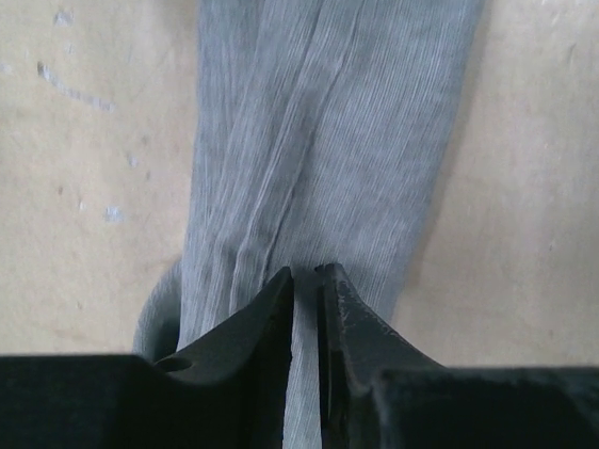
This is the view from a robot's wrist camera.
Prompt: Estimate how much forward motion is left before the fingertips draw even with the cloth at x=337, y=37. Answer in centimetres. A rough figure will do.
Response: 4

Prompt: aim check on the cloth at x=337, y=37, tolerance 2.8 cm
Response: Nope.

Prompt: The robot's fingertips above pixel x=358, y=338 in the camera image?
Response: Yep.

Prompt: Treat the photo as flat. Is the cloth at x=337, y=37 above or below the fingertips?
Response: Above.

